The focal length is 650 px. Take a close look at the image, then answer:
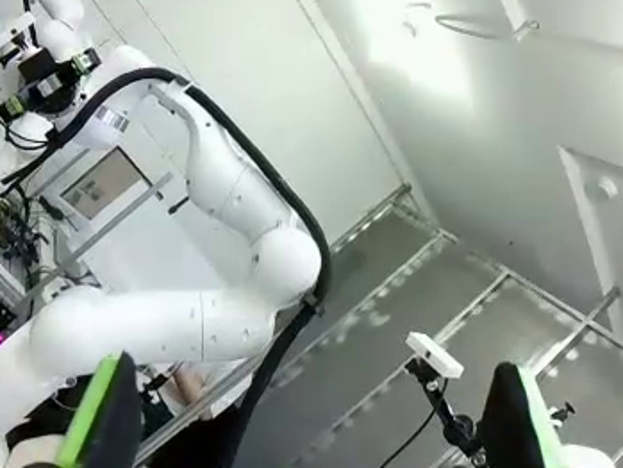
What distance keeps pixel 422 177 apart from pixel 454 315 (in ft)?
2.734

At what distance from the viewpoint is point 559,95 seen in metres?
2.319

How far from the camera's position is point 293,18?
125.89 inches

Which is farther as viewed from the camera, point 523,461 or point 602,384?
point 602,384

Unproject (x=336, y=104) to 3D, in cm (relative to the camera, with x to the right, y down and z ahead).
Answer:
(14.0, -70.2, 347.4)

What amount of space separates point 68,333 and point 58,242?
61.99 inches

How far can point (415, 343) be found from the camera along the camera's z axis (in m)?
0.687

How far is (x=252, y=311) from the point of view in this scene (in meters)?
0.954

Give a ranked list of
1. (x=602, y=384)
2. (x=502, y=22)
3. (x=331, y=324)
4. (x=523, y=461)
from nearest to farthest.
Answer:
(x=523, y=461) → (x=502, y=22) → (x=602, y=384) → (x=331, y=324)

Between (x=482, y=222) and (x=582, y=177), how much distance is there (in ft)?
2.868

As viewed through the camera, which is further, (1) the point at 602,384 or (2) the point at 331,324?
(2) the point at 331,324

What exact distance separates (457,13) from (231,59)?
117.7cm

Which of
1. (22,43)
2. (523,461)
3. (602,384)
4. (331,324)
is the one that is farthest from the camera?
(331,324)

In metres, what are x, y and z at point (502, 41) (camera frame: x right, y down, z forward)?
(0.758, -0.747, 2.401)

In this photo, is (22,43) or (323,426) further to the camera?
(323,426)

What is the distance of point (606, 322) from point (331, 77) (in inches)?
74.54

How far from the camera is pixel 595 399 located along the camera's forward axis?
104.46 inches

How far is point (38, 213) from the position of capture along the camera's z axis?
94.44 inches

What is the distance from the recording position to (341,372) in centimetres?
327.5

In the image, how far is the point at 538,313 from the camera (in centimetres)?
304.8

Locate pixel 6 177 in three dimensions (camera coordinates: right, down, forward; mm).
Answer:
(-906, -165, 1776)

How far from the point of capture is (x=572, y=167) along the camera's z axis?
2.521 meters

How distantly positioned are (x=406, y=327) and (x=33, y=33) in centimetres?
267.7
